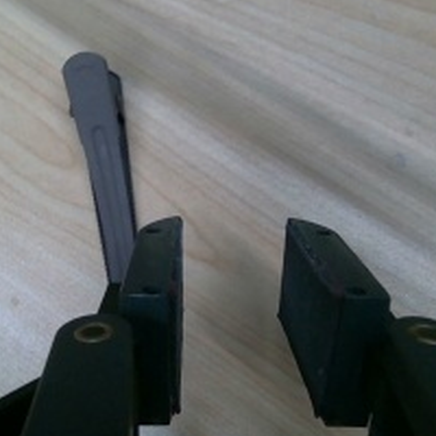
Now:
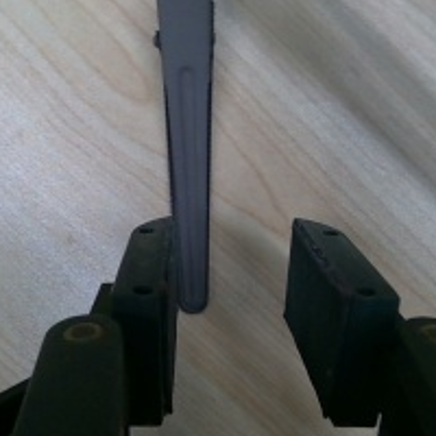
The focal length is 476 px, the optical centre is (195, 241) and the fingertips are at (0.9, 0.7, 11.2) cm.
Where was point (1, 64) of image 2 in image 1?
out of view
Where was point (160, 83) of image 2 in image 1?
[80, 147]
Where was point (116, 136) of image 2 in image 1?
[49, 200]
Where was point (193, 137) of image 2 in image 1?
[113, 183]
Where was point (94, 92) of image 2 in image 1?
[27, 167]
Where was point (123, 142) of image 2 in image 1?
[55, 205]
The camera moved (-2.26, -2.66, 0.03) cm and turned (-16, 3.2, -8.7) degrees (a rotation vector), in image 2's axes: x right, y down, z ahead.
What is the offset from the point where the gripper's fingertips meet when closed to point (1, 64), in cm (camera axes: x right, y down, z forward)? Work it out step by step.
Match in image 1: out of view, so can't triangulate
Estimated depth: about 11.9 cm
Right of the camera = (x - centre x) * depth / focal length = (1 - 195) * 11.9 / 476 = -4.8 cm
Down from the camera = (y - centre y) * depth / focal length = (64 - 241) * 11.9 / 476 = -4.4 cm
From the fingertips = (right, down, depth) - fingertips = (-4.8, -4.4, 11.9) - (0.9, 0.7, 11.2) = (-5.7, -5.1, 0.7) cm
If I closed now, would that point be between the fingertips? no
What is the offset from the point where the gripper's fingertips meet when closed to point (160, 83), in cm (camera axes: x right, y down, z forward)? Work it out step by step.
Match in image 1: (80, 147)
Lens distortion: small
Corrected for the turn = (80, 147) rotated by (16, -3.2, 8.7) degrees = (66, -27)
Parallax in y = -27 - 83 = -110 px
Pixels from centre = -27 - 241 = -268 px
Depth = (focal length * move down - pixels from centre * move ahead) / parallax = (476 * (-2.66) - (-268) * 0.03) / (-110) = (-1266.16 - (-8.04)) / (-110) = -1258.12 / (-110) = 11.4 cm
Right of the camera = (x - centre x) * depth / focal length = (160 - 195) * 11.4 / 476 = -0.8 cm
Down from the camera = (y - centre y) * depth / focal length = (83 - 241) * 11.4 / 476 = -3.8 cm
From the fingertips = (right, down, depth) - fingertips = (-0.8, -3.8, 11.4) - (0.9, 0.7, 11.2) = (-1.7, -4.5, 0.2) cm
If I closed now, would that point be between the fingertips? no
